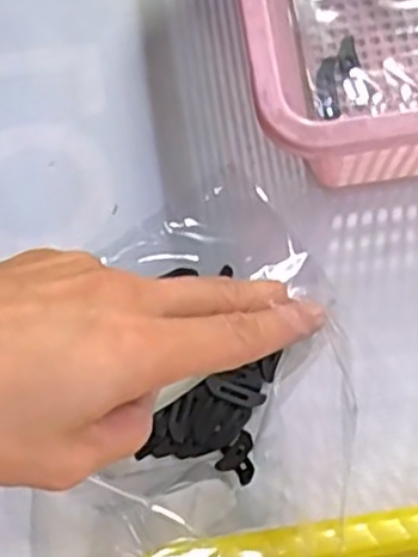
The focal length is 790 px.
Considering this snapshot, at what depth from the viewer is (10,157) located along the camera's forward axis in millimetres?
500

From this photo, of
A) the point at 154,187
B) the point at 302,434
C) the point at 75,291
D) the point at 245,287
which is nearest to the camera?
the point at 75,291

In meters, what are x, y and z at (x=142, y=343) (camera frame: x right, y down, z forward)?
(-0.019, 0.019, 0.233)

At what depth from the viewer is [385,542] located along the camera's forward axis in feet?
1.08

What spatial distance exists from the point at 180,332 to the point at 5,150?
295 millimetres

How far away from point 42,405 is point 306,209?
11.24 inches

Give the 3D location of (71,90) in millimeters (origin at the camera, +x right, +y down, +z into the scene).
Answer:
(-84, -115, 508)

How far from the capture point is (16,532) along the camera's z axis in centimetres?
43.4

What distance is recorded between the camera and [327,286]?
1.506 ft

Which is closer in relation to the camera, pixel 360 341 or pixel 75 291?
pixel 75 291

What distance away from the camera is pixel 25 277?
24.4 cm

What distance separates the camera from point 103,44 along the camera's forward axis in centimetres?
51.6

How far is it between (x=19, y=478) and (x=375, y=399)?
253 mm

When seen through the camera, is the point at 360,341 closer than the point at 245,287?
No

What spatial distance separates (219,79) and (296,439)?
0.23 m

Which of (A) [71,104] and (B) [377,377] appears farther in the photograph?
(A) [71,104]

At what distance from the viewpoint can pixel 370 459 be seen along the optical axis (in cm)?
42.9

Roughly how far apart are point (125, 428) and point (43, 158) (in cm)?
27.5

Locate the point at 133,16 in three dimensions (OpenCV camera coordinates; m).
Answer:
(-0.047, -0.165, 0.524)

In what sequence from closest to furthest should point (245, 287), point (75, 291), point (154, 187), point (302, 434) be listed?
1. point (75, 291)
2. point (245, 287)
3. point (302, 434)
4. point (154, 187)

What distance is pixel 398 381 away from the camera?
0.44m

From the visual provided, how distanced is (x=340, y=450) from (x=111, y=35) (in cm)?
29.4

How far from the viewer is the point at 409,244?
46.2 cm
